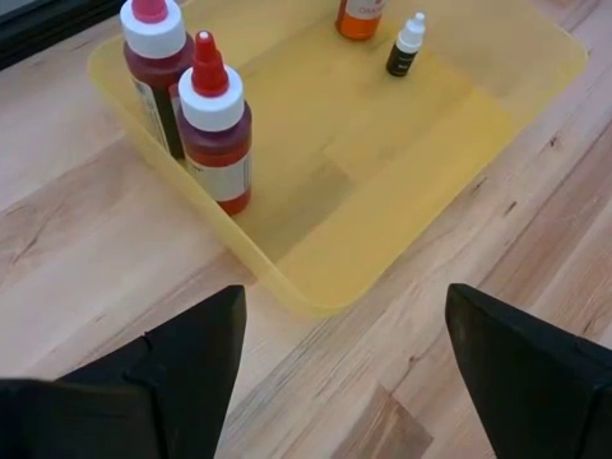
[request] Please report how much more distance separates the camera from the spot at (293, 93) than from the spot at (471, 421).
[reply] approximately 8 cm
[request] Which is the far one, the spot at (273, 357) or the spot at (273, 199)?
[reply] the spot at (273, 199)
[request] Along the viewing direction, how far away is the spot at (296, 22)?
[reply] approximately 33 cm
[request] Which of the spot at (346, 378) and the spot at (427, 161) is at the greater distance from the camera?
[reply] the spot at (427, 161)
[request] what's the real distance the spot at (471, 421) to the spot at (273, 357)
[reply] approximately 12 cm
